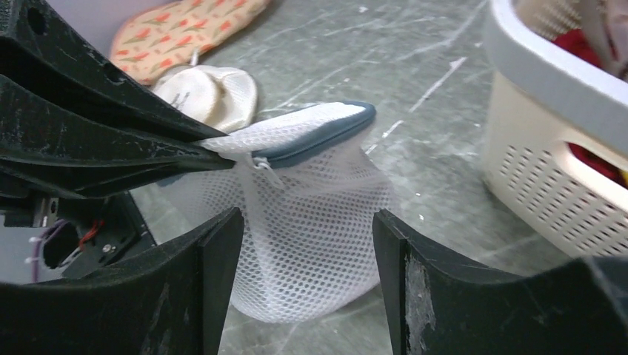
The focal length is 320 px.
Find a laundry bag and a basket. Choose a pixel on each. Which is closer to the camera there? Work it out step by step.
Laundry bag: at (308, 188), depth ≈ 19.3 cm
Basket: at (559, 101), depth ≈ 14.1 cm
Comparison: 14.1 < 19.3
Closer to the camera: basket
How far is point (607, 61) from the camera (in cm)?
21.8
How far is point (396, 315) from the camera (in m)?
0.106
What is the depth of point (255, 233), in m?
0.204
